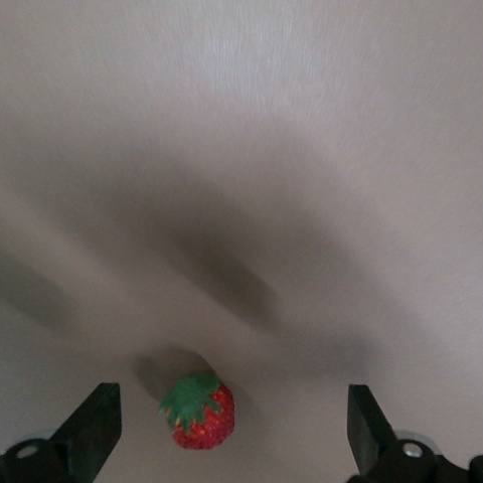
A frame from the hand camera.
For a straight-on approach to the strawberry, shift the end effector 1.5 centimetres to the left and 0.3 centimetres down.
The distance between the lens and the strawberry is 15.9 centimetres.
